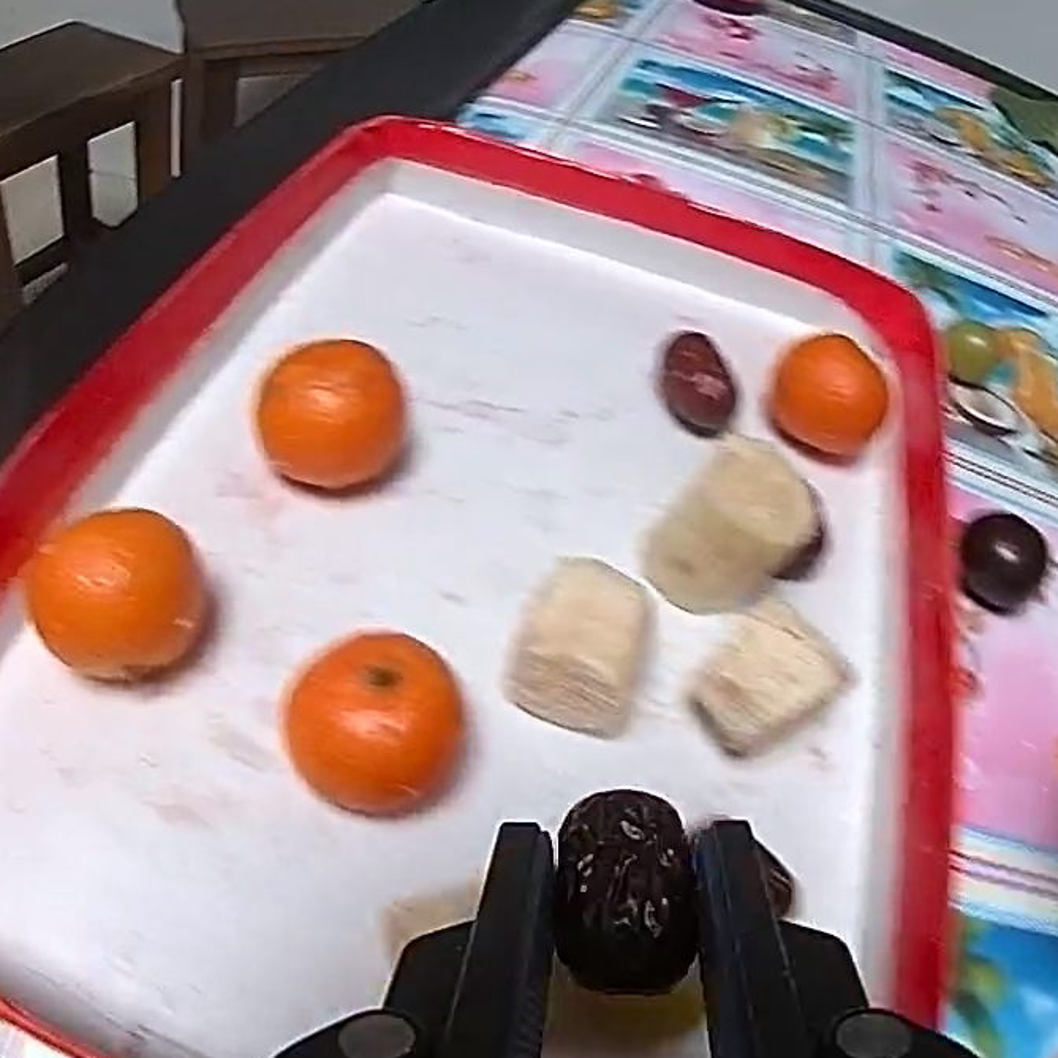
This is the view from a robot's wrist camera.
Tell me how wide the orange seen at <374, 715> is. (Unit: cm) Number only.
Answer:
3.3
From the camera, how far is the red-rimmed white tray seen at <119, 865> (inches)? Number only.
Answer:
6.4
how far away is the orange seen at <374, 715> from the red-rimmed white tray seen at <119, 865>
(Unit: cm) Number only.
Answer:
5.9
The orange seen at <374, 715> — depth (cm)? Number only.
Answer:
16.8
